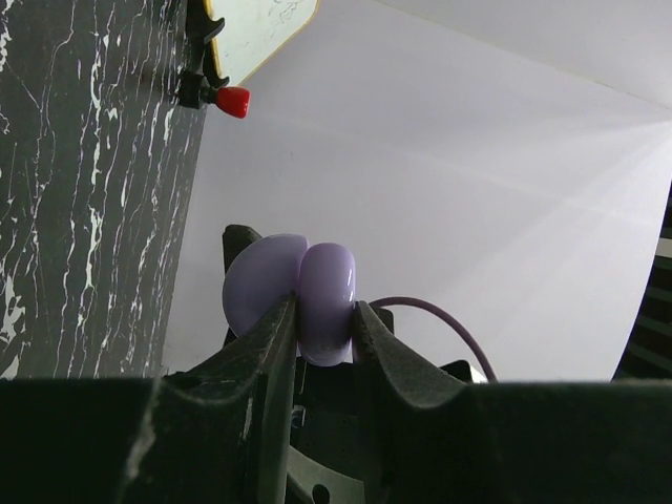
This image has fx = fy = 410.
At what distance from the camera does point x=97, y=142 appear? about 27.1 centimeters
Which has the larger distance to the camera, point x=437, y=155 or point x=244, y=348? point x=437, y=155
What is the distance between the camera and point x=313, y=166? about 74.3 centimeters
What distance is point x=181, y=208 from the camera at? about 62.5 centimeters
